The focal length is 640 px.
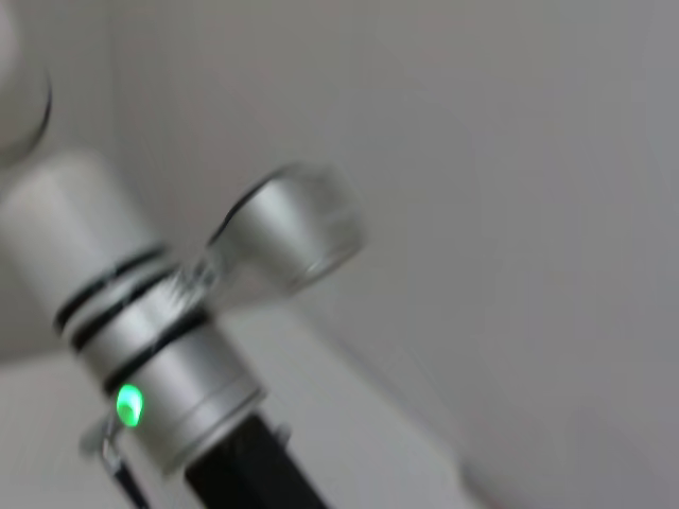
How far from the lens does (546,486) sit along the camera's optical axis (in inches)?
23.16

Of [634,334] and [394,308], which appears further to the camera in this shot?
[394,308]

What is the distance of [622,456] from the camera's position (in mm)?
523

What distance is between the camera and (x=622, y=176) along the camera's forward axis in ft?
1.569

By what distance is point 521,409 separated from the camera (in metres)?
0.598

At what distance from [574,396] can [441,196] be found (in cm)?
21.7

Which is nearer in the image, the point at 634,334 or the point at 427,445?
the point at 634,334

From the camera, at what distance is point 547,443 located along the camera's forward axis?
1.902ft

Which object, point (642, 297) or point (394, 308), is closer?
point (642, 297)

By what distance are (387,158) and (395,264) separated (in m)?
0.115

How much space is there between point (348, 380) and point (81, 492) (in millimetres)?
334

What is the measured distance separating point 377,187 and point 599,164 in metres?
0.260

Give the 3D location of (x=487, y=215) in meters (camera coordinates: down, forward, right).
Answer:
(-0.037, 0.585, 0.128)

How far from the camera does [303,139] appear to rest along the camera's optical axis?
783 millimetres

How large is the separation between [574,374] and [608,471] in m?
0.082

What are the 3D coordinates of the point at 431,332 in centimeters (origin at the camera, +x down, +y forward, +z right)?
(8.0, 67.5, 8.9)

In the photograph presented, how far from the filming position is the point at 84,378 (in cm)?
81.8

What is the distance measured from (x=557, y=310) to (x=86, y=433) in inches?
20.01

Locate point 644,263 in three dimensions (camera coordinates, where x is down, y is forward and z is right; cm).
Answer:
(0.6, 47.7, 21.9)

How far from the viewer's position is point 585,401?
0.541m

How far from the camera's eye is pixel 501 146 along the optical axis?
1.832 ft
